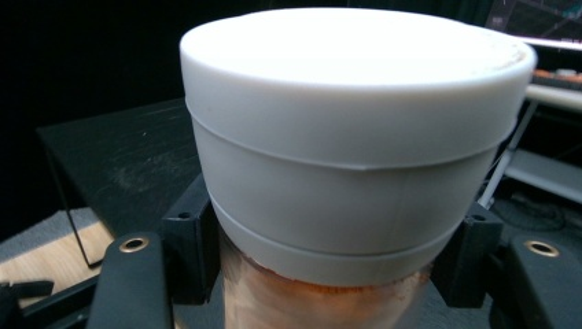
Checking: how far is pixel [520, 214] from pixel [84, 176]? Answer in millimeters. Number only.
1976
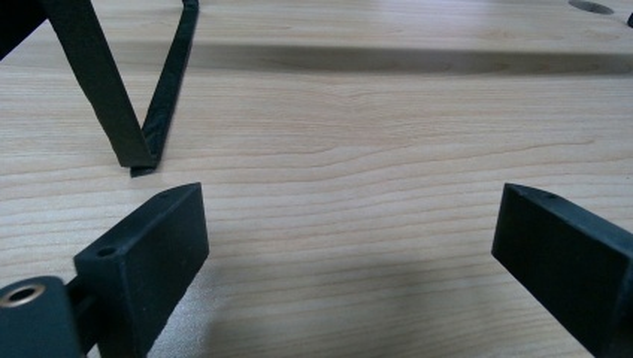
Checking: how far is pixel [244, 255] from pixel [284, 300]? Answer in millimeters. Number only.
22
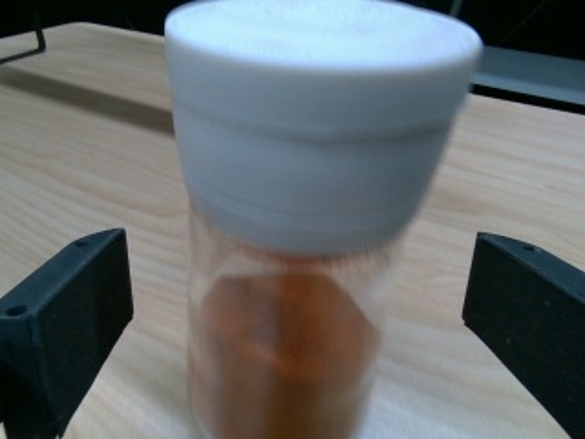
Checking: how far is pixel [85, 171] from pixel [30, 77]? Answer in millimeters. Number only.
254
